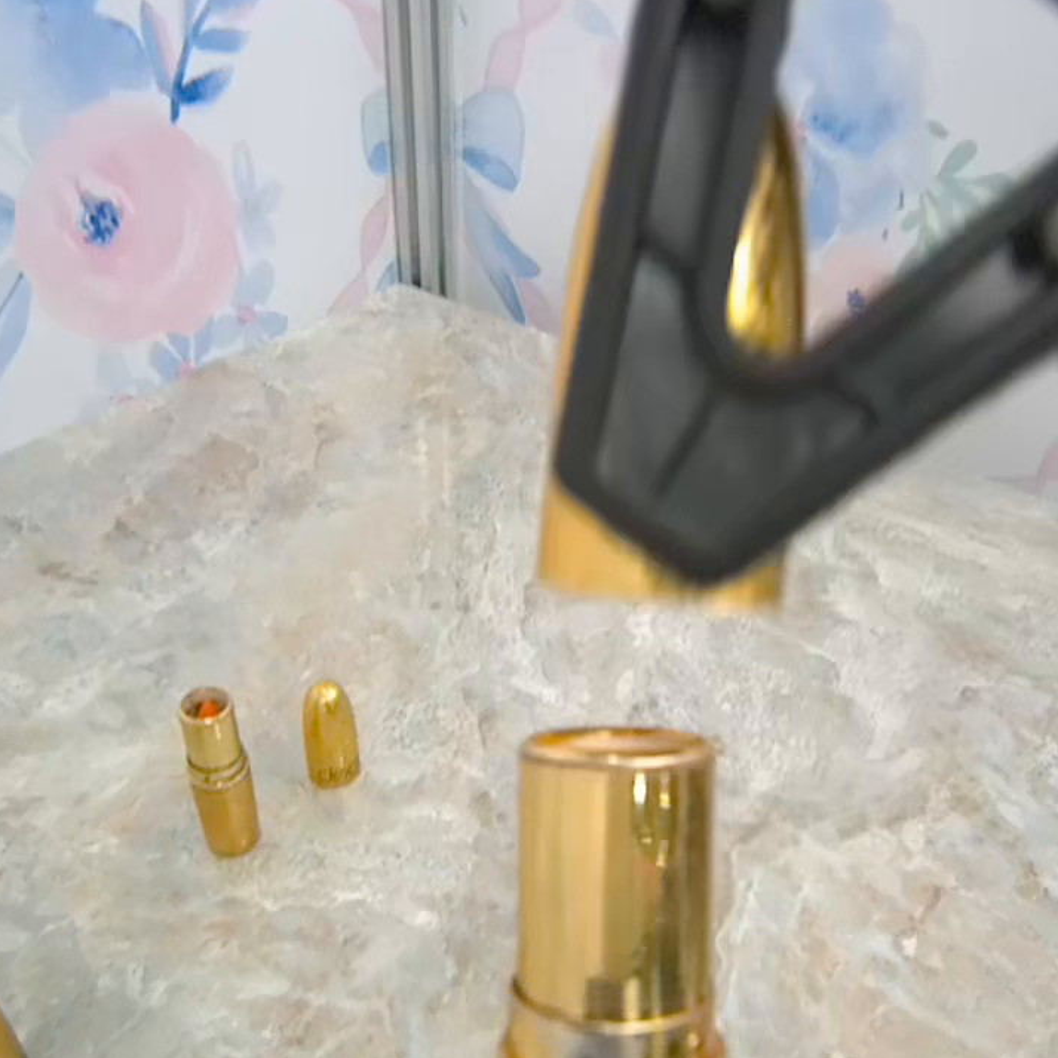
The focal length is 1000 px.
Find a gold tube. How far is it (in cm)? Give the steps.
Location: (221, 782)
Edge pixels: (200, 687), (238, 855)
Apparent size = √((238 - 200)² + (855 - 687)²) = 172 px
Physical size ≈ 5.9 cm
Distance = focal length × physical size / apparent size = 1000 × 5.9 / 172 = 34.3 cm
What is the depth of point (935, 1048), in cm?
31.5
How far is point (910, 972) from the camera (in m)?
0.336
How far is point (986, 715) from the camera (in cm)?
43.4
